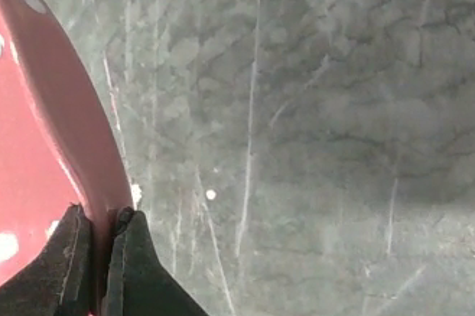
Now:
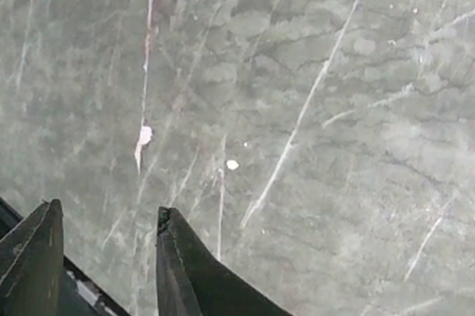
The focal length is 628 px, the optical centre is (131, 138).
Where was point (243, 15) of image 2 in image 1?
[177, 46]
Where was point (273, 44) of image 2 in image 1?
[208, 63]
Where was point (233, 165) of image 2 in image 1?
[211, 194]
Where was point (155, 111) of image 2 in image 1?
[137, 167]
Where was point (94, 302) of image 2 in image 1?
out of view
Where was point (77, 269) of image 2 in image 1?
out of view
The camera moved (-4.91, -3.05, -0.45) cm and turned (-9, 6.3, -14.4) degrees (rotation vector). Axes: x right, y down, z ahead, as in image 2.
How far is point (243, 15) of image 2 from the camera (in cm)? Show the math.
Same point in image 1: (177, 46)
Lens distortion: small
Corrected for the turn = (177, 46) rotated by (9, -6.3, 14.4) degrees = (144, -50)
Parallax in x = 144 - 243 = -99 px
Pixels from centre = 144 - 131 = 13 px
Depth = (focal length * move right - pixels from centre * move ahead) / parallax = (628 * (-4.91) - 13 * (-0.45)) / (-99) = (-3083.48 - (-5.85)) / (-99) = -3077.63 / (-99) = 31.1 cm
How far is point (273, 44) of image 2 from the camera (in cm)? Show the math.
Same point in image 1: (208, 63)
Lens distortion: small
Corrected for the turn = (208, 63) rotated by (9, -6.3, 14.4) degrees = (169, -24)
Parallax in x = 169 - 273 = -104 px
Pixels from centre = 169 - 131 = 38 px
Depth = (focal length * move right - pixels from centre * move ahead) / parallax = (628 * (-4.91) - 38 * (-0.45)) / (-104) = (-3083.48 - (-17.1)) / (-104) = -3066.38 / (-104) = 29.5 cm
